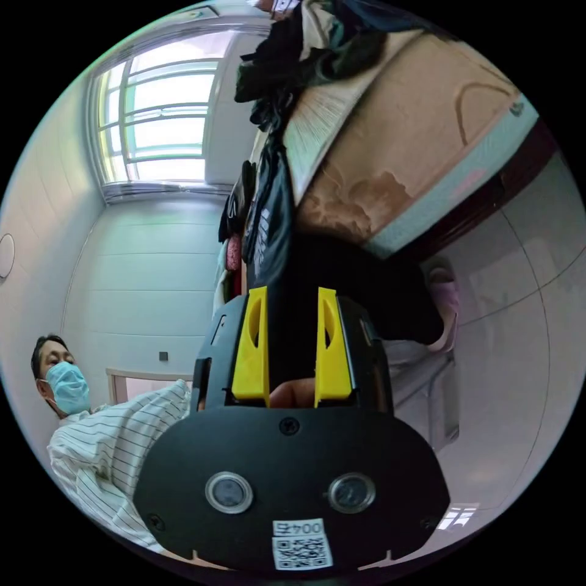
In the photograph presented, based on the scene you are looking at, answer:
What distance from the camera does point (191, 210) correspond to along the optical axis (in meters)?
2.185

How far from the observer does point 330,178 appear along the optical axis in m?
0.206

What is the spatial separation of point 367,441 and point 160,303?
232.1 cm

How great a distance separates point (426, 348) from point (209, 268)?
2305mm

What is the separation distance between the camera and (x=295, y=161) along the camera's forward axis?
0.289 m

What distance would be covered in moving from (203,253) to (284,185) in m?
2.183

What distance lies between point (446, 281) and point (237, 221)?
1249 mm

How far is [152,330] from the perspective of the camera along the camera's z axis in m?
1.560

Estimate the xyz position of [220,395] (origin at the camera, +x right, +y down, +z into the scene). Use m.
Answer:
(-0.029, 0.039, 0.058)

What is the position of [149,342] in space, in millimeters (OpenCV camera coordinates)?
(-1670, 514, 1511)

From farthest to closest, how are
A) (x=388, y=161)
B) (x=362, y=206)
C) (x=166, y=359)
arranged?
(x=166, y=359) → (x=362, y=206) → (x=388, y=161)

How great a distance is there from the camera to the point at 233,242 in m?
1.279

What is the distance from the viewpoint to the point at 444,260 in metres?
0.453

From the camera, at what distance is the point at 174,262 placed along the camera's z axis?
1.890m

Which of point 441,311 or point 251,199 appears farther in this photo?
point 251,199

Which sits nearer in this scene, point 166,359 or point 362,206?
point 362,206

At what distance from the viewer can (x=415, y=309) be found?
1.170 ft
